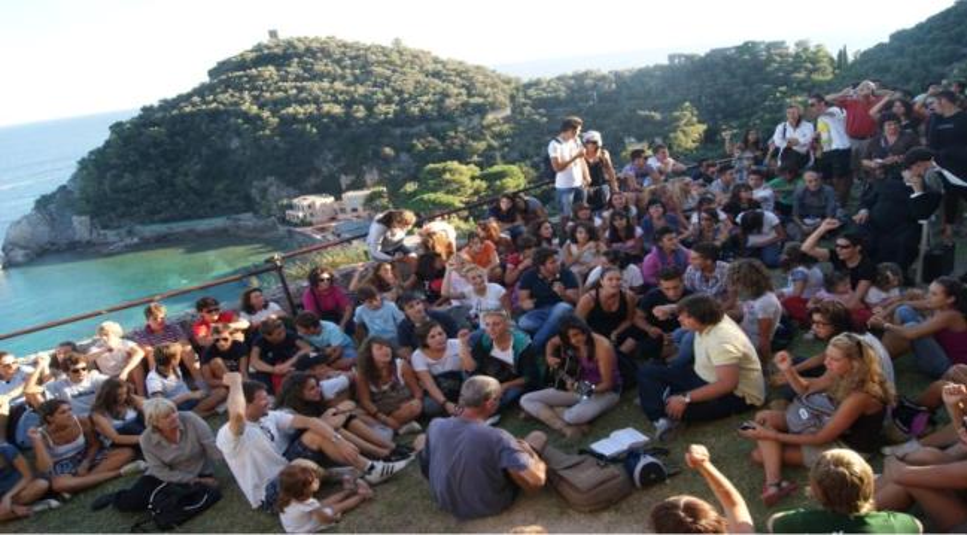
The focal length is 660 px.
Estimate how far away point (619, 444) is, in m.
4.271
